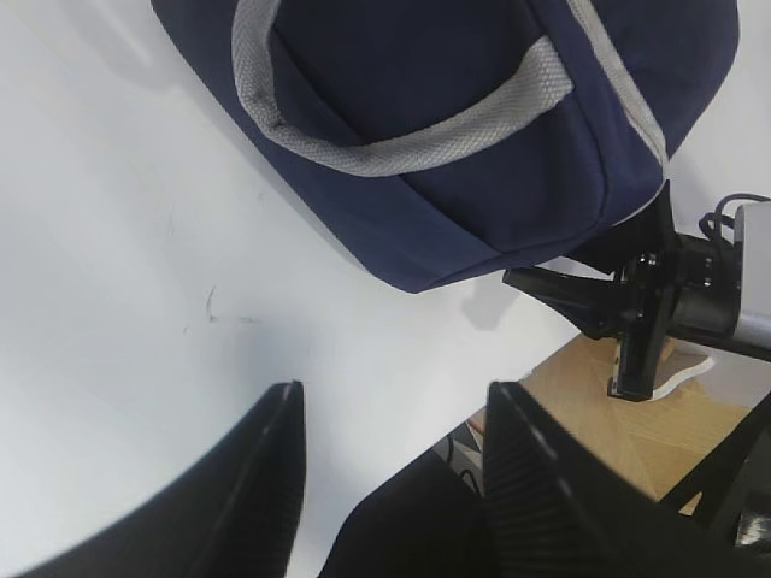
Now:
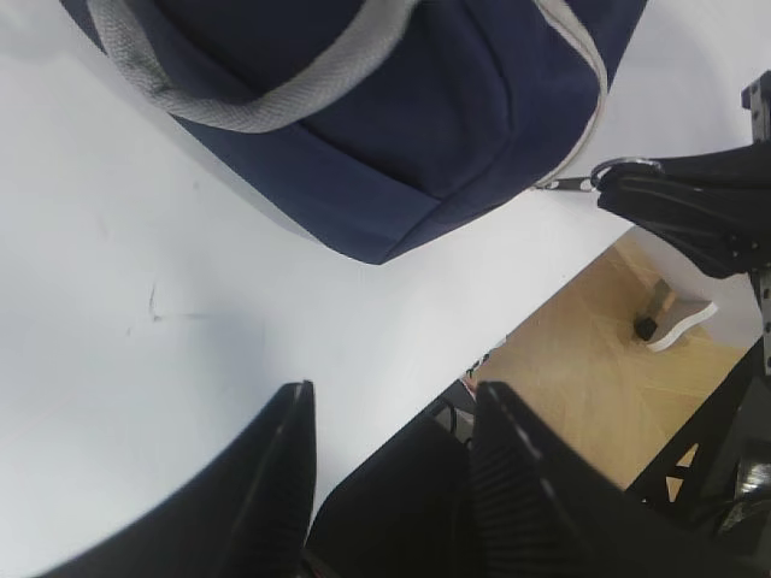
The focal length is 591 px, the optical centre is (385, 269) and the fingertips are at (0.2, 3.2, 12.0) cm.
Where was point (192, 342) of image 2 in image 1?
[240, 344]
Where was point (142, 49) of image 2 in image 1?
[267, 88]
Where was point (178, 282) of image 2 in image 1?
[236, 286]
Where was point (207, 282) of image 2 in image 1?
[262, 289]
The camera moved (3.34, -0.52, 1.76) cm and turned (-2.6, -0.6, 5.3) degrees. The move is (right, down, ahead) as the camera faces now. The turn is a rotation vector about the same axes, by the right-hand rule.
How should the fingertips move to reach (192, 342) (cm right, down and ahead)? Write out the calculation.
Match in image 1: (240, 344)
Lens distortion: small
Corrected for the turn = (240, 344) rotated by (2.6, 0.6, -5.3) degrees = (254, 329)
Parallax in x = 254 − 192 = 62 px
Pixels from centre = 254 − 385 = -131 px
Depth = (focal length × move right − pixels from centre × move ahead) ÷ parallax = (591 × 3.34 − (-131) × 1.76) ÷ 62 = (1973.94 − (-230.56)) ÷ 62 = 2204.5 ÷ 62 = 35.6 cm
Right of the camera = (x − centre x) × depth ÷ focal length = (192 − 385) × 35.6 ÷ 591 = -11.6 cm
Down from the camera = (y − centre y) × depth ÷ focal length = (342 − 269) × 35.6 ÷ 591 = 4.4 cm
Offset = (right, down, depth) − fingertips = (-11.6, 4.4, 35.6) − (0.2, 3.2, 12.0) = (-11.8, 1.2, 23.6) cm
Would closing now pinch that exact spot? no
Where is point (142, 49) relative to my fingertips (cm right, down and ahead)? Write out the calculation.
Match in image 1: (267, 88)
Lens distortion: small
Corrected for the turn = (267, 88) rotated by (2.6, 0.6, -5.3) degrees = (254, 70)
Parallax in x = 254 − 142 = 112 px
Pixels from centre = 254 − 385 = -131 px
Depth = (focal length × move right − pixels from centre × move ahead) ÷ parallax = (591 × 3.34 − (-131) × 1.76) ÷ 112 = (1973.94 − (-230.56)) ÷ 112 = 2204.5 ÷ 112 = 19.7 cm
Right of the camera = (x − centre x) × depth ÷ focal length = (142 − 385) × 19.7 ÷ 591 = -8.1 cm
Down from the camera = (y − centre y) × depth ÷ focal length = (49 − 269) × 19.7 ÷ 591 = -7.3 cm
Offset = (right, down, depth) − fingertips = (-8.1, -7.3, 19.7) − (0.2, 3.2, 12.0) = (-8.3, -10.5, 7.7) cm
Would closing now pinch that exact spot? no
